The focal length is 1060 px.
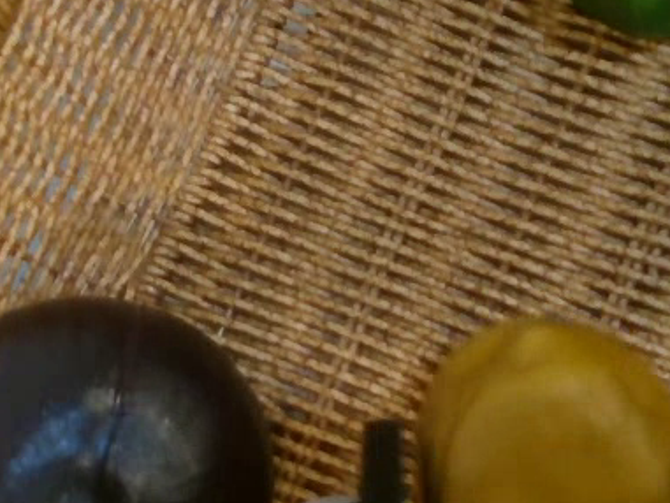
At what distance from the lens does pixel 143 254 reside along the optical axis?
27.6 centimetres

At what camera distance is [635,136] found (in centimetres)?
26.4

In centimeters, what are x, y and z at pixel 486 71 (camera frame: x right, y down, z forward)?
(3.9, -4.6, 27.4)

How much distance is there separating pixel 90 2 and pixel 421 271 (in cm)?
10.6

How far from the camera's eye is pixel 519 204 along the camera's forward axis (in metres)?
0.265

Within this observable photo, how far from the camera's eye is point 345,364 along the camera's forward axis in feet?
0.865

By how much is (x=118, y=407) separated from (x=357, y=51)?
0.391 ft

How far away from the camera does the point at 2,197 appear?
26.1 centimetres

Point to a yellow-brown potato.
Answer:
(560, 468)

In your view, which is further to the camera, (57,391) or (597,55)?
(597,55)

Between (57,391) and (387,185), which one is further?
(387,185)

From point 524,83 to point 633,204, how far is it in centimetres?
4.2

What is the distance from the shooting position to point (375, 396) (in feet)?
0.854

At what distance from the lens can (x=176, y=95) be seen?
0.916 feet

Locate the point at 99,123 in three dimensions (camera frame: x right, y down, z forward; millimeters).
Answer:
(-59, -32, 272)

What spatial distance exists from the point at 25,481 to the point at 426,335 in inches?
3.98

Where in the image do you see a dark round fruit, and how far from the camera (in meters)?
(76, 475), 0.210 meters

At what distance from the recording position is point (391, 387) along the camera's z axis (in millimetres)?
260
